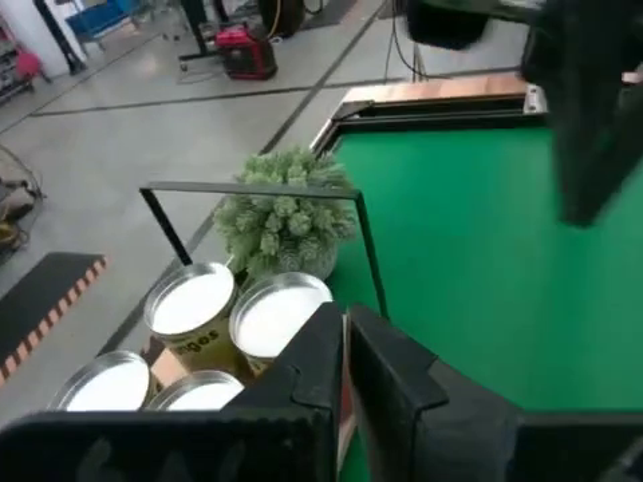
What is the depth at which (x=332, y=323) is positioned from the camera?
90 millimetres

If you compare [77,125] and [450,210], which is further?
[77,125]

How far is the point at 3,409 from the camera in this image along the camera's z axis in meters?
1.537

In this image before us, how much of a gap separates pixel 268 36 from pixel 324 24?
33.43 inches

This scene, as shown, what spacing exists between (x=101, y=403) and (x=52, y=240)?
103.51 inches

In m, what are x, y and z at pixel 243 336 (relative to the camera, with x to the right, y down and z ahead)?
(-0.048, 0.058, 0.260)

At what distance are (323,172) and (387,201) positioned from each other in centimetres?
16.5

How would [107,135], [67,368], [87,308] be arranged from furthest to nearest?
[107,135] → [87,308] → [67,368]

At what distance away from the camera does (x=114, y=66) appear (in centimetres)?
529.6

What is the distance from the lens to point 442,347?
385mm

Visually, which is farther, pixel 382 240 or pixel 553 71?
pixel 382 240

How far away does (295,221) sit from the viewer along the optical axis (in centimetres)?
39.2

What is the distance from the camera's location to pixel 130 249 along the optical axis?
2.184 m

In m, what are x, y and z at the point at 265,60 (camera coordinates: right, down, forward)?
(-0.486, -1.562, 3.749)

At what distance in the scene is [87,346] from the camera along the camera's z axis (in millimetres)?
1699

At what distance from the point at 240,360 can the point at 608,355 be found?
0.284m

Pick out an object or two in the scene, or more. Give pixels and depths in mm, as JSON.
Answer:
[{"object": "plant", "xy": [283, 222], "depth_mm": 402}]

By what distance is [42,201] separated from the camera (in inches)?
113.63
